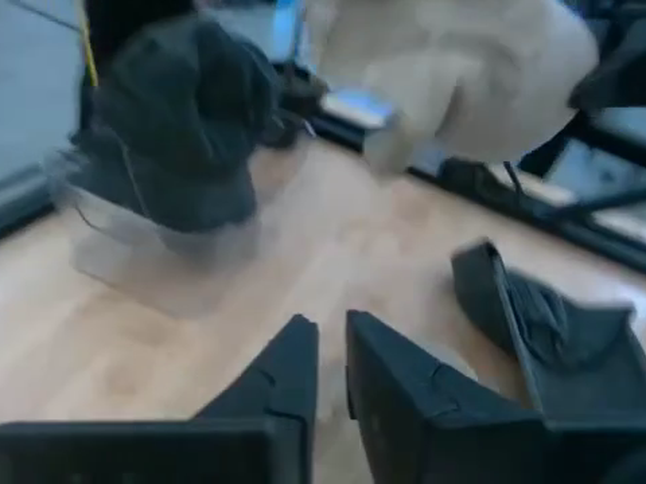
Query: Figure out whether the surface at x=58, y=34 or the surface at x=446, y=293 is nearer the camera.
Result: The surface at x=446, y=293
Query: Measure the straight-line distance from the surface at x=132, y=195 to the surface at x=220, y=261. Round it.
Result: About 5 inches
Query: camera distance: the surface at x=171, y=170 less than the surface at x=220, y=261?
Result: Yes
Query: For this image, is the surface at x=400, y=249 less than 52 inches away from the camera?
Result: Yes
Query: I'd like to know which is nearer the camera: the surface at x=132, y=195 or the surface at x=579, y=295.
Result: The surface at x=132, y=195
